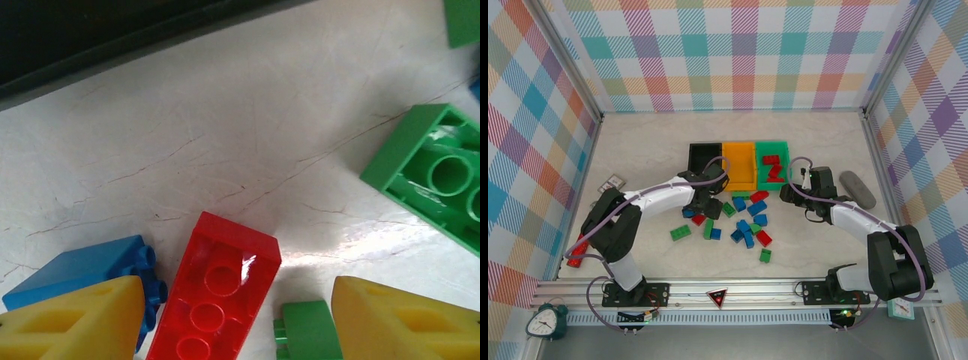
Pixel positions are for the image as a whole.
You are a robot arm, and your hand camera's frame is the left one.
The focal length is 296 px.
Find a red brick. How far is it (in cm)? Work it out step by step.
Location: (218, 301)
Edge pixels: (173, 284), (256, 315)
Size in pixels = sqrt((256 - 173)^2 + (315 - 284)^2) = 89 px
True size ≈ 3.2 cm
Depth = focal length * true size / size in pixels = 296 * 3.2 / 89 = 10.6 cm
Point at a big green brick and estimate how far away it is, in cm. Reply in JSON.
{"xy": [439, 176], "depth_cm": 9.6}
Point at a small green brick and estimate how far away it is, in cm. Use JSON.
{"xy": [304, 333], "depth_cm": 10.9}
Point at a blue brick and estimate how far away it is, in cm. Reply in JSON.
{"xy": [83, 271], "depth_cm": 10.1}
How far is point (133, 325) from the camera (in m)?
0.08
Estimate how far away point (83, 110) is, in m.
0.11
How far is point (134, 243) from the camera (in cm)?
11.7
